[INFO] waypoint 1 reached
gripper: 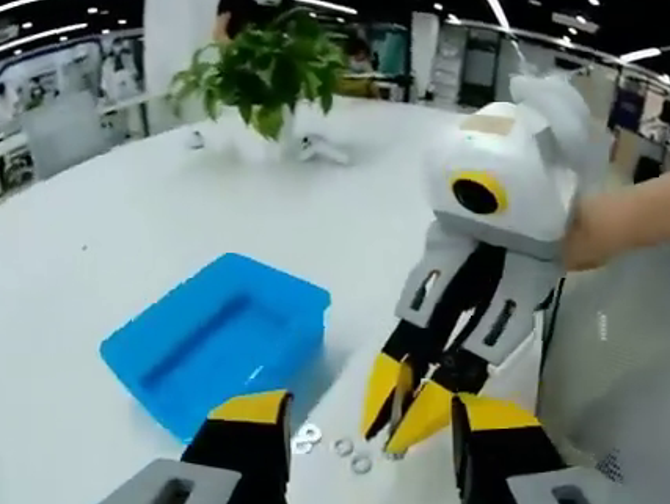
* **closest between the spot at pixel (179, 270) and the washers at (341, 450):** washers at (341, 450)
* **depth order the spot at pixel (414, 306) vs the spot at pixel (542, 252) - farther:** spot at pixel (414, 306)
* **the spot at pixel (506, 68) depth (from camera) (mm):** 4389
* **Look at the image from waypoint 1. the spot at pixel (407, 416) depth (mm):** 146
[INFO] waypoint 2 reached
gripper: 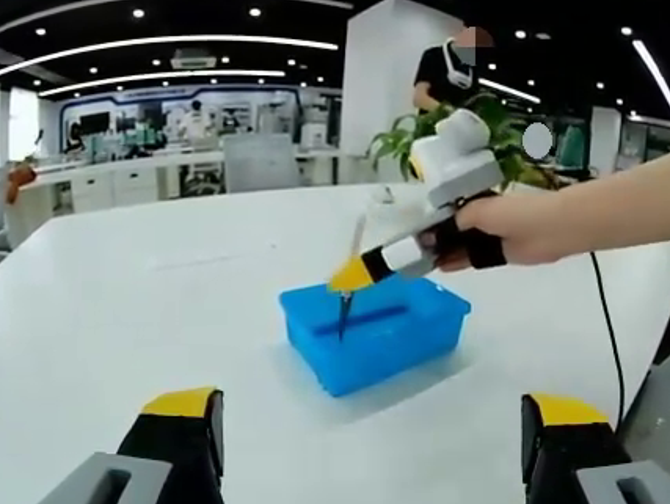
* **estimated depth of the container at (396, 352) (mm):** 285
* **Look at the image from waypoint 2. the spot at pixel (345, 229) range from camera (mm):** 739
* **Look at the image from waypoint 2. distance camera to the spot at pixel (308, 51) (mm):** 4584
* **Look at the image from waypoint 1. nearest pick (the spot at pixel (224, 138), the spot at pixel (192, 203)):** spot at pixel (192, 203)
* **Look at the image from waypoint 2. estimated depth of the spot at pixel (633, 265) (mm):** 519
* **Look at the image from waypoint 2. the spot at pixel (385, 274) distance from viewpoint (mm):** 277
